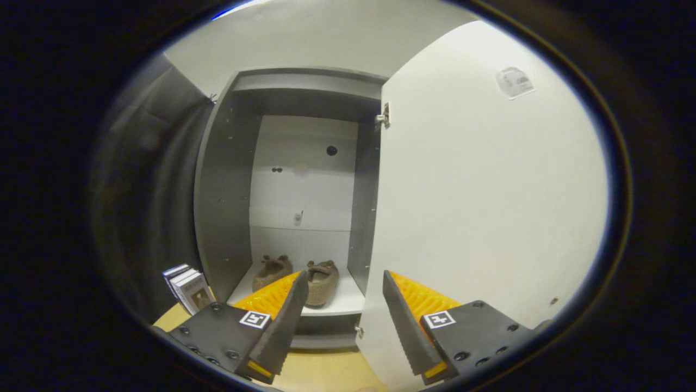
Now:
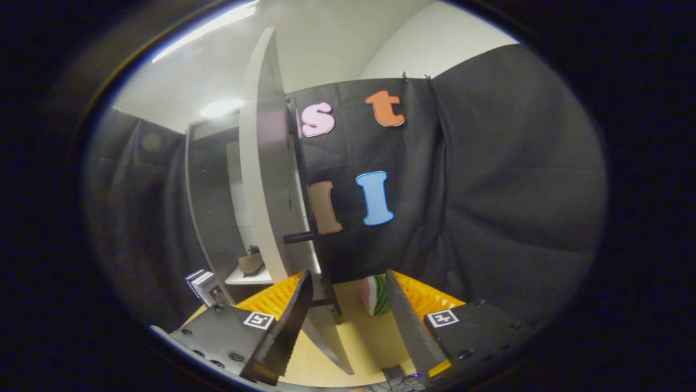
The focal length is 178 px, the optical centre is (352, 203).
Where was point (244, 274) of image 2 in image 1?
hidden
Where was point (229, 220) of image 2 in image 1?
[242, 215]
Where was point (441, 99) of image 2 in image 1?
hidden
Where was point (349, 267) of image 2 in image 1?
hidden
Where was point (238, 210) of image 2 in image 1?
[256, 204]
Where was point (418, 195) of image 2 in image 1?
hidden
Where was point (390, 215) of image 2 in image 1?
hidden
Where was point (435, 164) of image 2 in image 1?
hidden
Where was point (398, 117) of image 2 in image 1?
hidden
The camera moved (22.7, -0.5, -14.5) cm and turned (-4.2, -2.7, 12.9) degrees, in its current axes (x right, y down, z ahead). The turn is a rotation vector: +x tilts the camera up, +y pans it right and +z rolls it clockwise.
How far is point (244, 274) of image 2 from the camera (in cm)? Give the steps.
In image 1: hidden, so can't triangulate
Depth by eye ≈ 47.9 cm
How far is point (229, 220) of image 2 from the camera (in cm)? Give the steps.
In image 1: (242, 215)
Lens distortion: too large to triangulate
Depth by eye ≈ 62.7 cm
